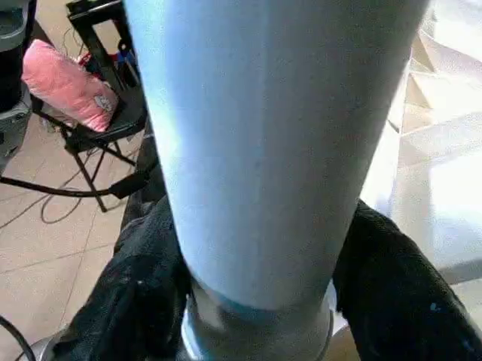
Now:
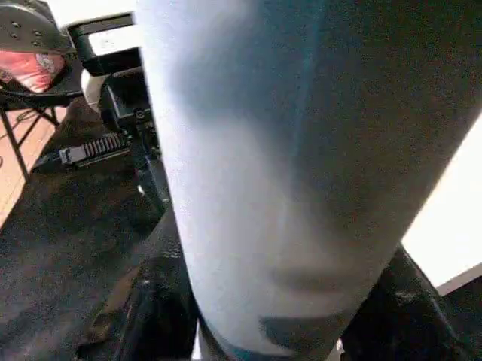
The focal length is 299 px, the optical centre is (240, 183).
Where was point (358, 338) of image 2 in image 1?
on the gripper
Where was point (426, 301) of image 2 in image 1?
on the gripper
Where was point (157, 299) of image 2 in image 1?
on the gripper
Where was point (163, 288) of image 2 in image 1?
on the gripper
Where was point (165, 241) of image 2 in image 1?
on the gripper
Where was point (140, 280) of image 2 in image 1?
on the gripper
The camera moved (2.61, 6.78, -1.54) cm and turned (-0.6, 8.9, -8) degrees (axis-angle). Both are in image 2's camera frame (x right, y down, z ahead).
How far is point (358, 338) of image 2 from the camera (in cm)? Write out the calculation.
Same point in image 1: it moves with the camera, so can't triangulate
Estimated depth ≈ 7.7 cm
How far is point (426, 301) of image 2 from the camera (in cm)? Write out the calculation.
Same point in image 1: it moves with the camera, so can't triangulate
Estimated depth ≈ 6.7 cm
